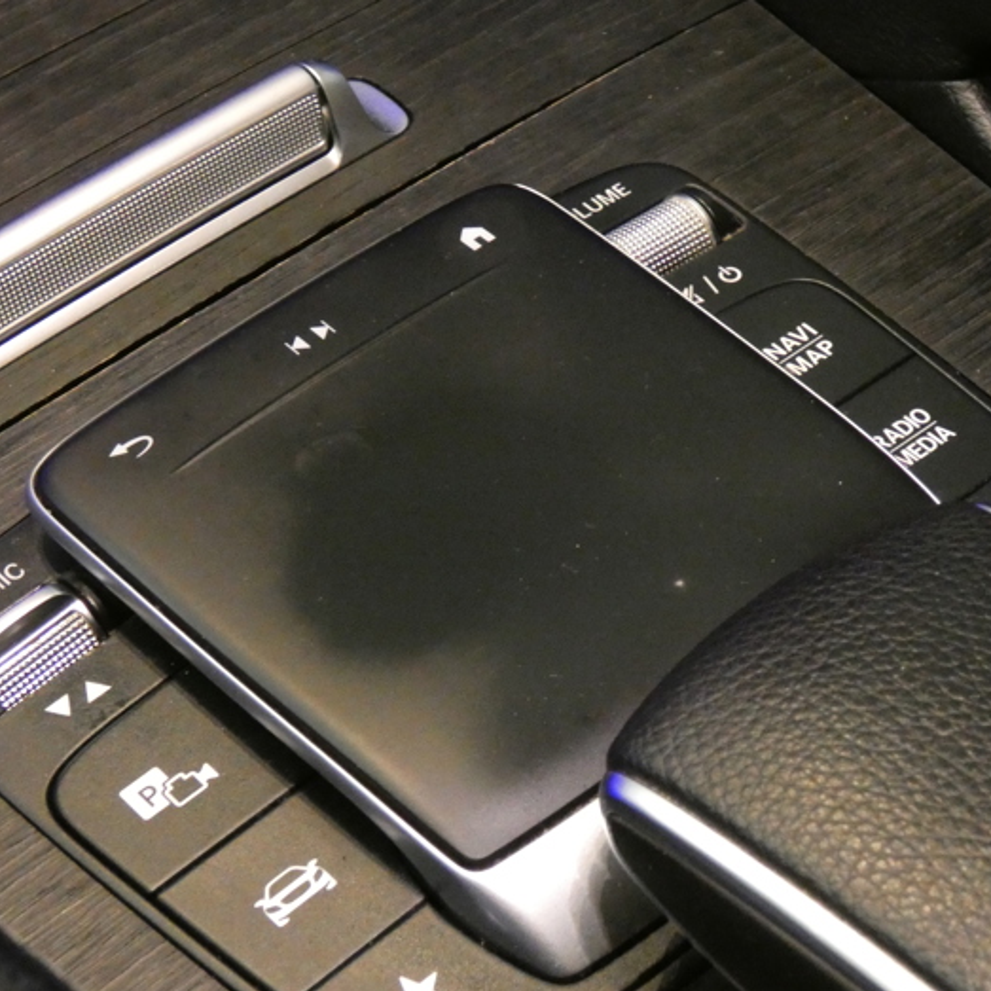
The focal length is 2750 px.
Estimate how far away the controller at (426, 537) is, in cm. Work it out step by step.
Edge pixels: (111, 410), (655, 920)
Actual span: about 9.7 cm
Span in pixels = sqrt((655 - 111)^2 + (920 - 410)^2) = 746 px
Distance from the camera = focal length * actual span / span in pixels = 2750 * 9.7 / 746 = 35.8 cm
